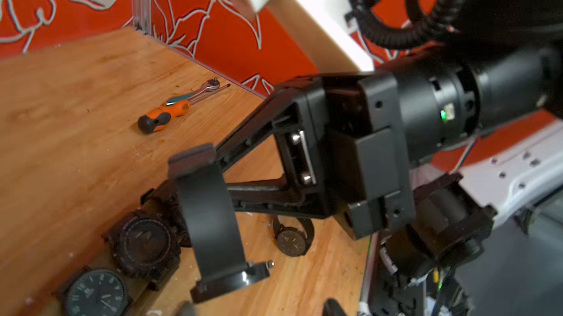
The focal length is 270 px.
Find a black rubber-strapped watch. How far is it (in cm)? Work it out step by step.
Location: (296, 241)
Endpoints: (274, 234), (313, 239)
Size in pixels = sqrt((313 - 274)^2 + (239 - 234)^2) = 39 px
True size ≈ 4.9 cm
Distance from the camera = focal length * true size / size in pixels = 270 * 4.9 / 39 = 33.9 cm
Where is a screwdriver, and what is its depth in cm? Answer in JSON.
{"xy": [152, 122], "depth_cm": 37.5}
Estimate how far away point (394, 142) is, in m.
0.122
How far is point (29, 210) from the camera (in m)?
0.271
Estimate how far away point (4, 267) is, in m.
0.235
